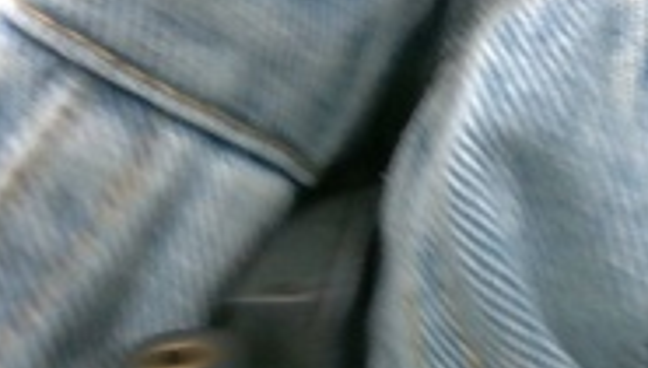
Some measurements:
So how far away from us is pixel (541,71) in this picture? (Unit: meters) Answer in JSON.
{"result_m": 0.075}

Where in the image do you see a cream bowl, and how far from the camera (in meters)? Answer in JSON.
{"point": null, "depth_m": null}

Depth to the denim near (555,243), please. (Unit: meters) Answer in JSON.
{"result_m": 0.077}

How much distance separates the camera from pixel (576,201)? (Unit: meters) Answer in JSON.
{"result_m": 0.076}

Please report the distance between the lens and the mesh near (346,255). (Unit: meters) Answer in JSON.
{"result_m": null}

